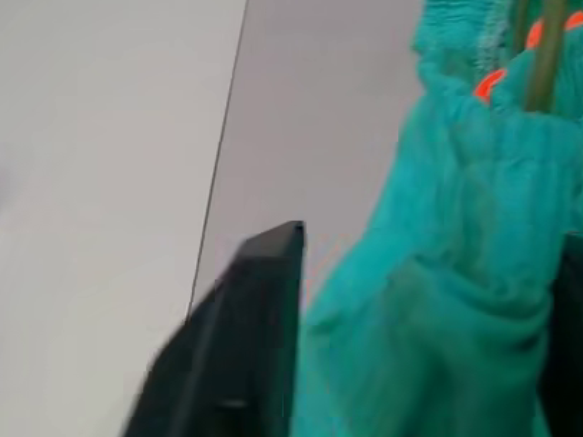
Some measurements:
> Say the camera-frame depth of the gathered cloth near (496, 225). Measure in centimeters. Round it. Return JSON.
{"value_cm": 7}
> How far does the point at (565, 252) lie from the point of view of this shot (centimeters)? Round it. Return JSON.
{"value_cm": 7}
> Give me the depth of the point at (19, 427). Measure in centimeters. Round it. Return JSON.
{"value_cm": 34}
